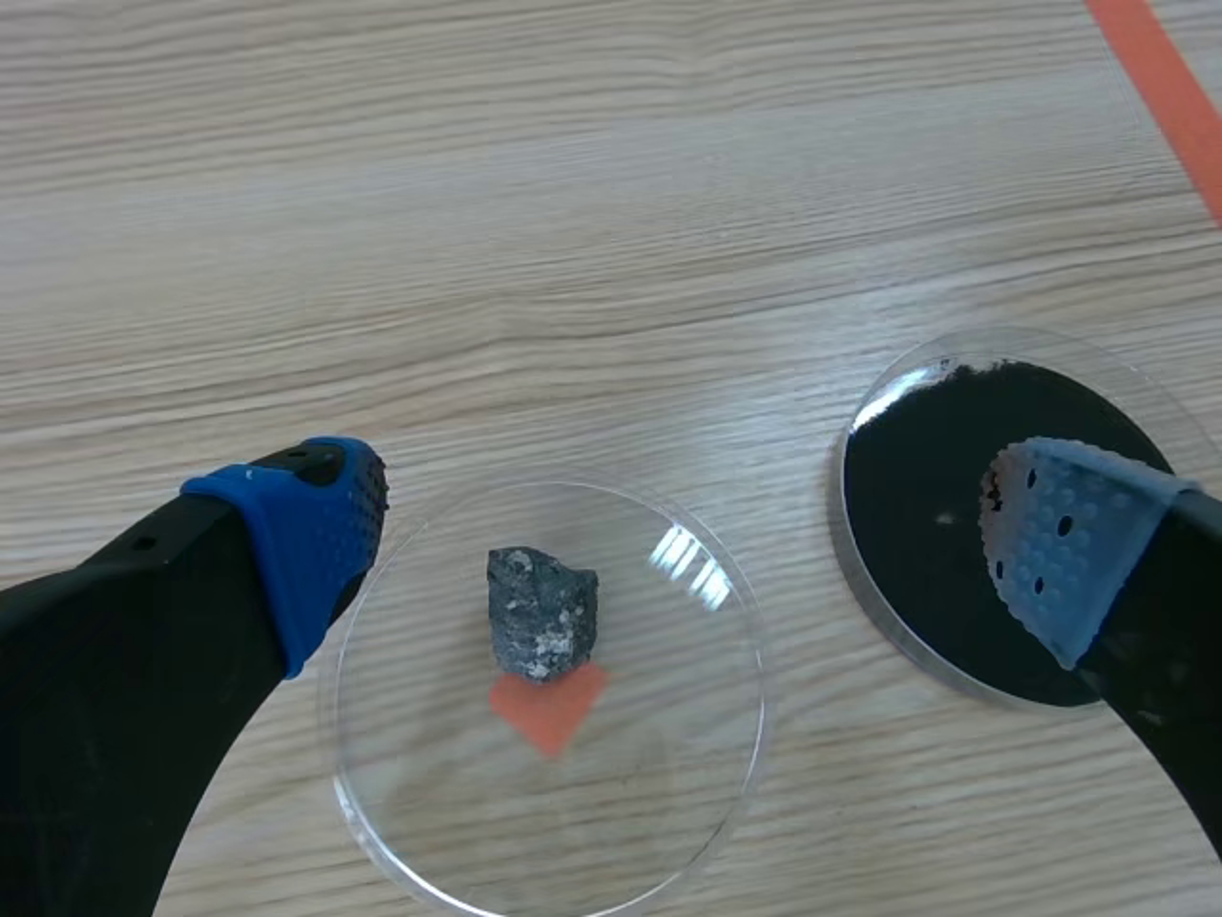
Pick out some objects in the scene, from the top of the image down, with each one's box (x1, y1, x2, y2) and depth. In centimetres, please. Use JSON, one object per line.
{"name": "clear petri dish", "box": [829, 327, 1220, 709], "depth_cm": 18.5}
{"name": "black powder", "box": [844, 363, 1170, 707], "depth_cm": 18.3}
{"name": "clear petri dish", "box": [321, 470, 769, 917], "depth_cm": 15.6}
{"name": "dark gray rock", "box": [487, 546, 598, 684], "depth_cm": 14.9}
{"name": "orange tape", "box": [489, 663, 607, 758], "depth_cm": 16.3}

